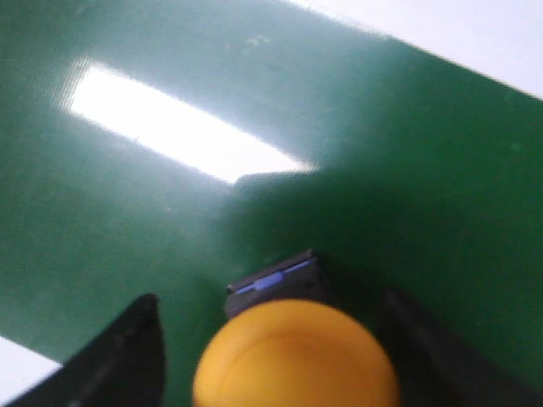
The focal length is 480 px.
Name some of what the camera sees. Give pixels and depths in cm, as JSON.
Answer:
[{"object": "yellow button", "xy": [294, 375], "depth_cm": 8.5}]

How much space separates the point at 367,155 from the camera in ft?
0.531

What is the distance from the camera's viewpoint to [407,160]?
16.1cm

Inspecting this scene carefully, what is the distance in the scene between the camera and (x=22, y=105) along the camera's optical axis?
167mm

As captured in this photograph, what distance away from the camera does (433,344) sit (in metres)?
0.092

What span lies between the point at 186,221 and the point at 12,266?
0.063m

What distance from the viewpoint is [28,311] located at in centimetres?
16.8

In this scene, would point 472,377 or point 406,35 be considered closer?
point 472,377

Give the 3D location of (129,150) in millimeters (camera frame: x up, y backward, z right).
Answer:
(18, -165, -49)

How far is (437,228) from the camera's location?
161 mm

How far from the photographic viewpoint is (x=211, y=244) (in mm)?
164

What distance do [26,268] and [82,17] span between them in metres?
0.089

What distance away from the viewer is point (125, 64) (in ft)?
0.540

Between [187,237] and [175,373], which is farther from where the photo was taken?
[187,237]

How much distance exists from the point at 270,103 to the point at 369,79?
3.4 centimetres

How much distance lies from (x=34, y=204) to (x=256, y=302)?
8.9 centimetres

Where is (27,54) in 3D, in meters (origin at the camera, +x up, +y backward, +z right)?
(0.052, -0.167, -0.084)
